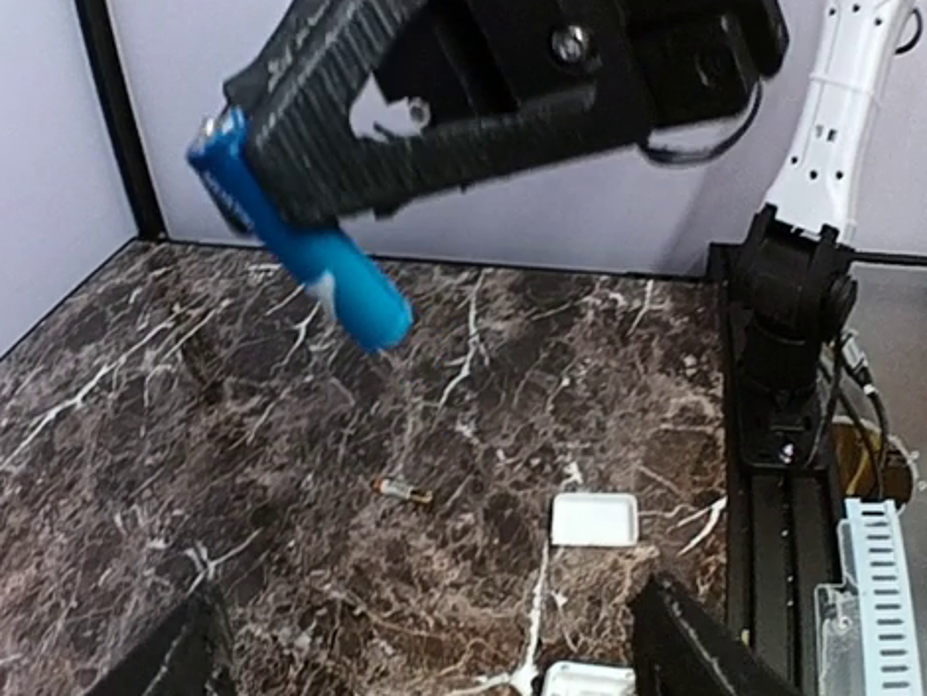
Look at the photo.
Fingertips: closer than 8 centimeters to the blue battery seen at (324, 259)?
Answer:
Yes.
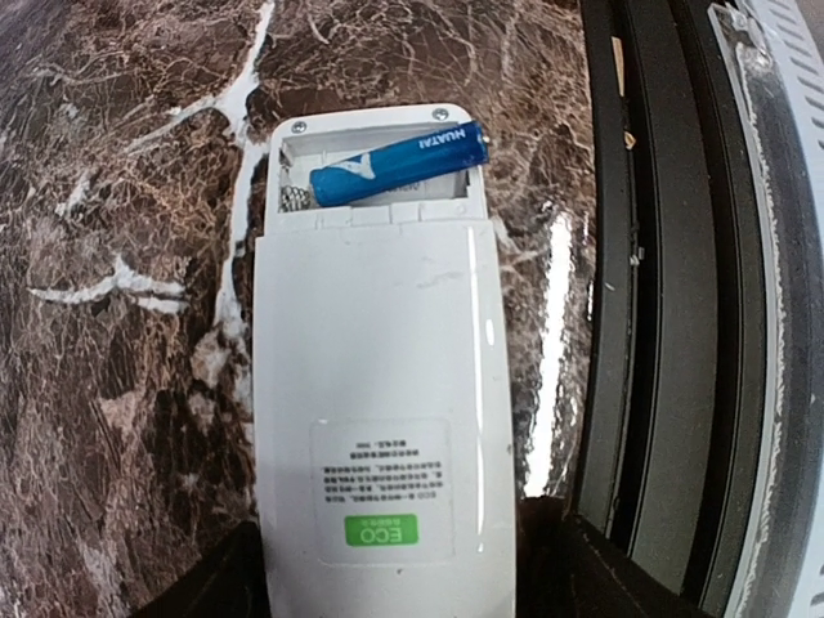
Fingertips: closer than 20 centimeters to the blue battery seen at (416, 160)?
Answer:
Yes.
